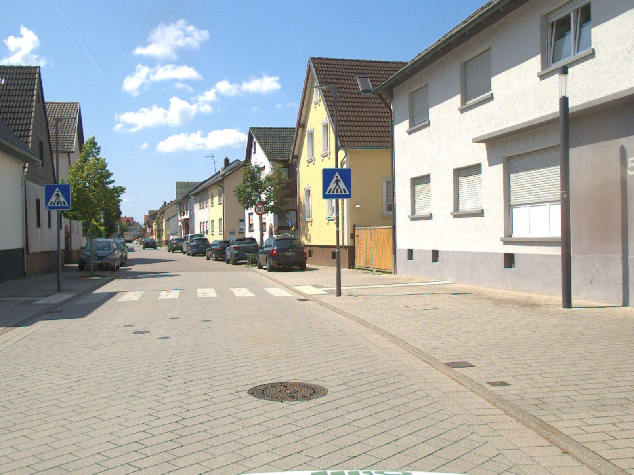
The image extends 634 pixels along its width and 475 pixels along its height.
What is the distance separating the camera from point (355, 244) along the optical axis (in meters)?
28.4

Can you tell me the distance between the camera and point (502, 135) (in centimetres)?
1587

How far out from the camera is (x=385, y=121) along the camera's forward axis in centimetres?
2956

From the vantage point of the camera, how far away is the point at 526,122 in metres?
14.7

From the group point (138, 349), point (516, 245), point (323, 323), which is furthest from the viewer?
point (516, 245)

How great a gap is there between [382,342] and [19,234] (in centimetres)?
2119

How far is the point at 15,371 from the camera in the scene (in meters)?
7.65

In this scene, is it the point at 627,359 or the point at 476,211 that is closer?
the point at 627,359

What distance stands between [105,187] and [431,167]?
14.8 metres

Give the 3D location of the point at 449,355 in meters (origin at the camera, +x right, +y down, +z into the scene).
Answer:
(1.67, 1.41, 7.98)

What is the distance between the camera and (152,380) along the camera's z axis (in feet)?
22.7

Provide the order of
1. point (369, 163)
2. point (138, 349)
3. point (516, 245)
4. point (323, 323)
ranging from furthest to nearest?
1. point (369, 163)
2. point (516, 245)
3. point (323, 323)
4. point (138, 349)

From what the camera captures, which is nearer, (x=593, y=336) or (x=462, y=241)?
(x=593, y=336)

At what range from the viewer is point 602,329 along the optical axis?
952 cm

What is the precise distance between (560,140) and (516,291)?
12.3 ft

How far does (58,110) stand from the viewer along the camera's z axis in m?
46.3

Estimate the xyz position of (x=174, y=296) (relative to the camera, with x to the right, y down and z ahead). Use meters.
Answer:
(-3.83, 1.50, 17.21)

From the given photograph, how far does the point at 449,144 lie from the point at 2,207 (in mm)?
16186

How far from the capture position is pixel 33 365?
802 centimetres

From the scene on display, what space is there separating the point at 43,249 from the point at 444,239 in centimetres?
1982

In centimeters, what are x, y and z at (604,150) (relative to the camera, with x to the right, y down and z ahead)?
(571, -164, 1259)

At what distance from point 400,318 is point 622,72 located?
617 cm

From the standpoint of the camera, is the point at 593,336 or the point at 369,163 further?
the point at 369,163
